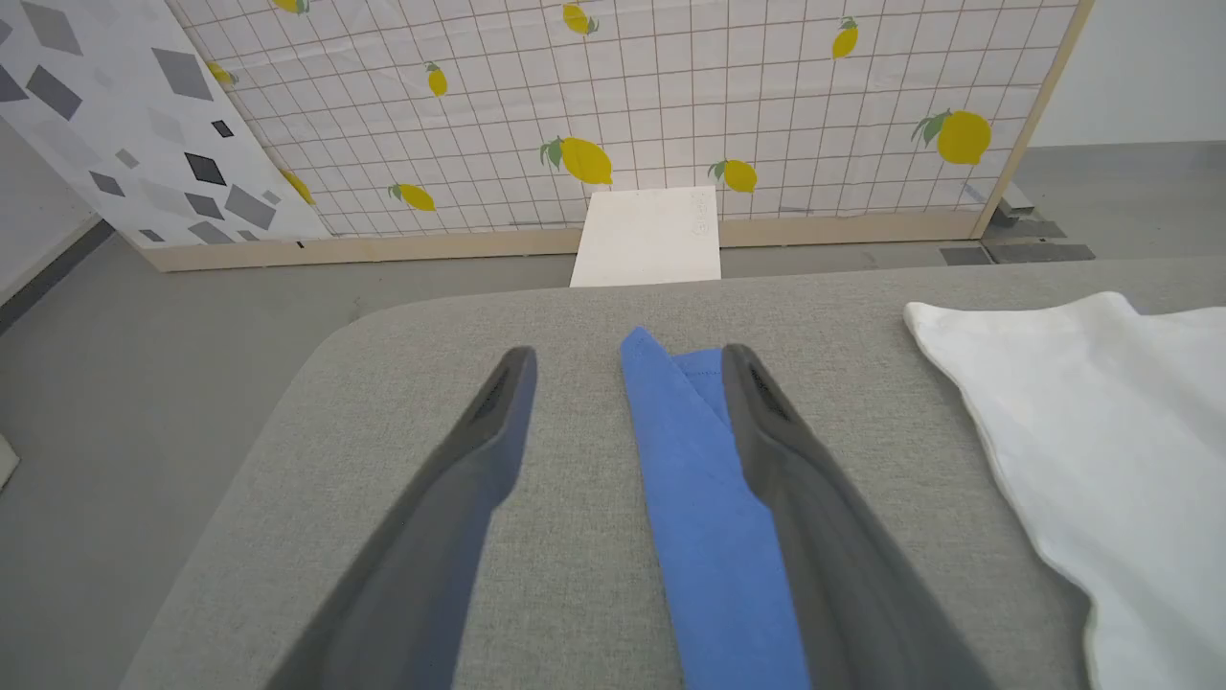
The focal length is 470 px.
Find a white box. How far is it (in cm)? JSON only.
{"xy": [651, 235], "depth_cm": 75.6}
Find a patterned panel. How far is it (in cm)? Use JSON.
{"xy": [116, 115], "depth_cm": 80.8}
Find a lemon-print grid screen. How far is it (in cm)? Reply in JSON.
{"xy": [623, 96], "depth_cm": 71.8}
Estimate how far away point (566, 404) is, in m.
0.29
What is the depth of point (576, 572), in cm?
22.1
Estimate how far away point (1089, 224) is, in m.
0.82
